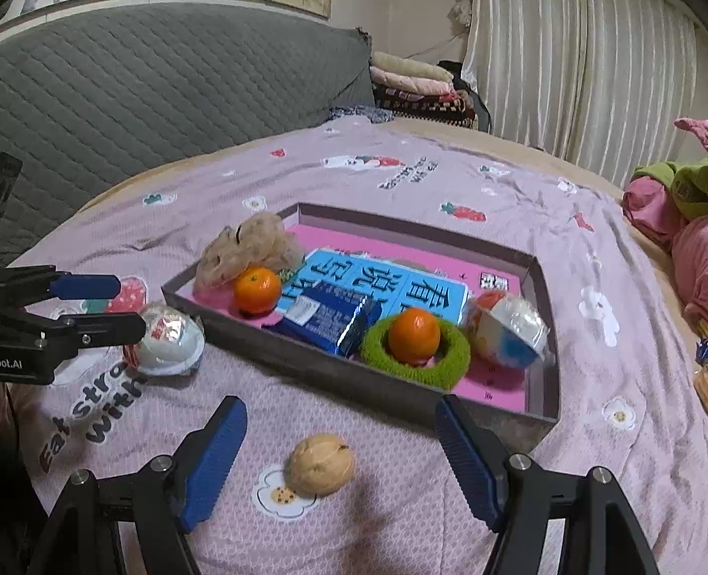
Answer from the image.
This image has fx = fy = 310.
[request] Estimate, in the real 3D scene, the distance from the walnut at pixel 319,462 to pixel 448,207. Report lengths in millimetres. Format: JSON
[reply] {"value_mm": 434}
[request] Estimate, in the real 3D scene, the distance from pixel 259,359 to pixel 186,160. Report lengths in millimetres. Format: JSON
[reply] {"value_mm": 762}
[request] Estimate, in the real 3D scene, the distance from pixel 549,205 to pixel 324,67. Report lengths in millimetres. Format: JSON
[reply] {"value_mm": 1200}
[request] Estimate, in the real 3D scene, the distance from pixel 489,502 to pixel 273,150. Report lengths in millimetres. Format: JSON
[reply] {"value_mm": 789}
[request] Could you estimate how far the walnut at pixel 319,462 is from the camera (millimetres)? Format: JSON
[reply] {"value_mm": 133}
